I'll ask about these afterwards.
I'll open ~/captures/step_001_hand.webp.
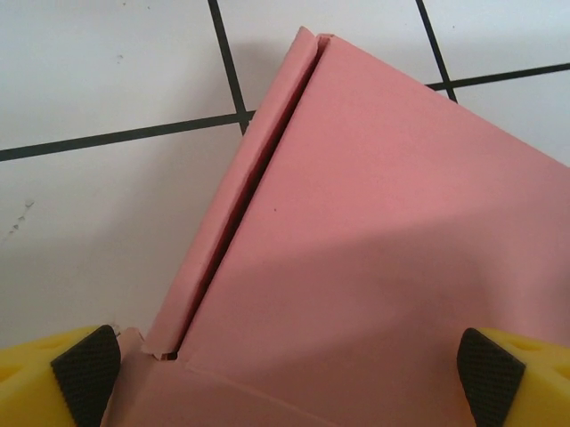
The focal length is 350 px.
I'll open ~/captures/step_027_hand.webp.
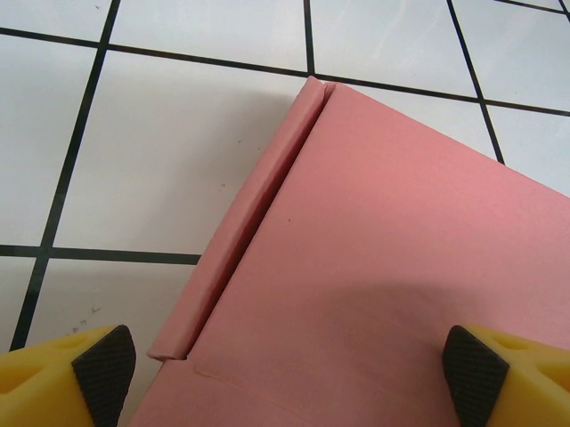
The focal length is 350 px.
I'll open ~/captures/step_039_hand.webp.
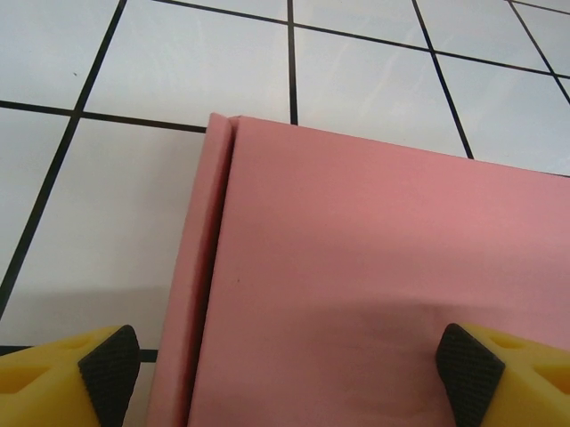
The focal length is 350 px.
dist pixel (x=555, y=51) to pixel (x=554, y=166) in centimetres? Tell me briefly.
Roughly 12.7 cm.
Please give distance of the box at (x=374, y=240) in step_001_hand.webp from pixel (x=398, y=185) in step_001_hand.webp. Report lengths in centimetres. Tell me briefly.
1.8 cm or so.
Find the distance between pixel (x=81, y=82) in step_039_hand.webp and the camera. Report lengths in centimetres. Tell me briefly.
I'd say 16.1 cm.
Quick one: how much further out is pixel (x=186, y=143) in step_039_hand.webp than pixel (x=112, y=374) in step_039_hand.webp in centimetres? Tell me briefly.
I'd say 7.2 cm.
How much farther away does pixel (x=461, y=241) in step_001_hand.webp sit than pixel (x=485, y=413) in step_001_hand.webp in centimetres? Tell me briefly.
2.1 cm more distance.
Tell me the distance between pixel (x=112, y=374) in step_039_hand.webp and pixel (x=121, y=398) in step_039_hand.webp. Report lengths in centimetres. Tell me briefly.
It comes to 1.0 cm.
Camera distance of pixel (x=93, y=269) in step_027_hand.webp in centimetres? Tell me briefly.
Looks like 12.1 cm.
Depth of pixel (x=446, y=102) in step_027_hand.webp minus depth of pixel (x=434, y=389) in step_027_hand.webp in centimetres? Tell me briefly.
That's about 10.0 cm.
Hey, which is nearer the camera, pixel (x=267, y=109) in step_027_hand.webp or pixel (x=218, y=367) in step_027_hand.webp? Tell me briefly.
That would be pixel (x=218, y=367) in step_027_hand.webp.
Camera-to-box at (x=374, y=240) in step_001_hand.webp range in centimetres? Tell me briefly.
That's 9.8 cm.
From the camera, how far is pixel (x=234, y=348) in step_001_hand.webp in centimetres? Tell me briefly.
It's about 8.6 cm away.
